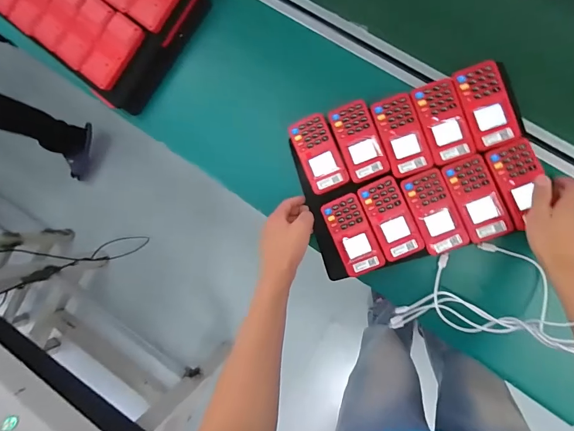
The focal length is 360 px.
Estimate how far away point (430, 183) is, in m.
0.528
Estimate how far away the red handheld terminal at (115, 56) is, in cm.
59.5
